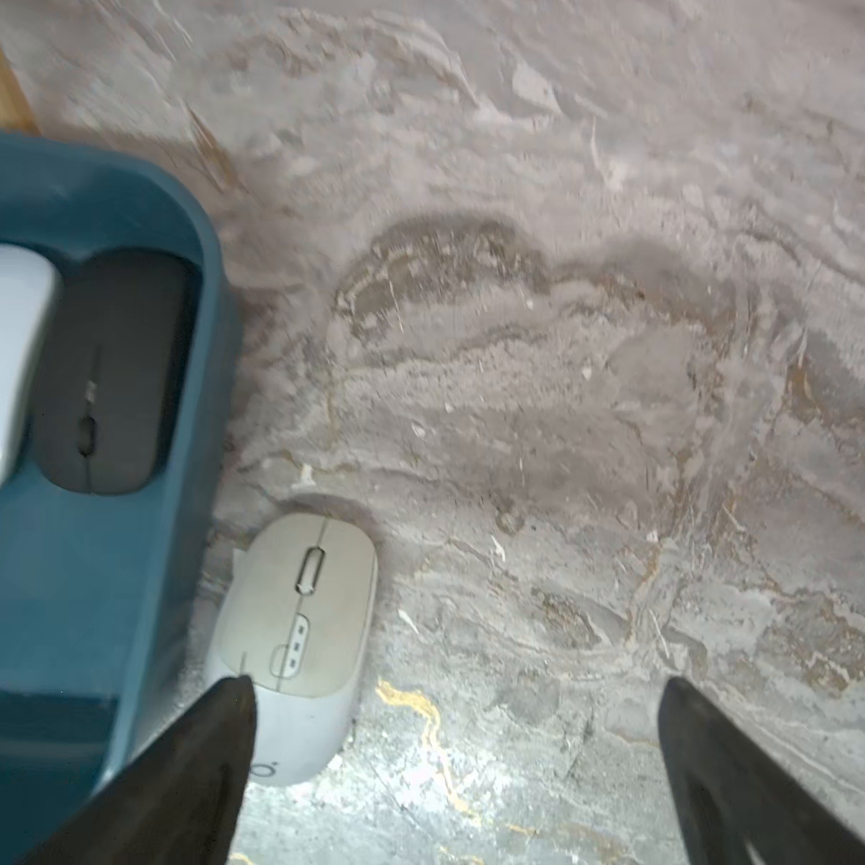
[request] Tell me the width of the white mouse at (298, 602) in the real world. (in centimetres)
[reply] around 6.1 centimetres
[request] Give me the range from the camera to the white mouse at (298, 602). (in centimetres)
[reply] around 19.9 centimetres
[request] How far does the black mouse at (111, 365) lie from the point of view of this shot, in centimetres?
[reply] around 21.8 centimetres
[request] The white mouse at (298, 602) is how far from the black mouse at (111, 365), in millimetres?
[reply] around 131 millimetres
